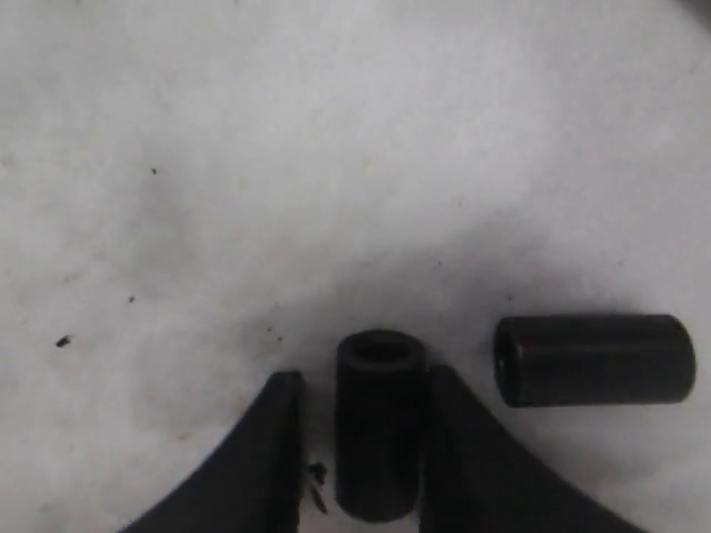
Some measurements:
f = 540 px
the spot at pixel x=33, y=440 to the short black cylindrical sleeve @ x=380, y=432 dist (inches) = 2.9
measured depth of the spot at pixel x=160, y=200 (inches) = 4.1
the spot at pixel x=76, y=81 distance from the spot at pixel x=77, y=228 (inches) = 1.1
camera-to-short black cylindrical sleeve @ x=380, y=432 distance (inches) = 4.1
depth of the spot at pixel x=589, y=360 (inches) = 4.2
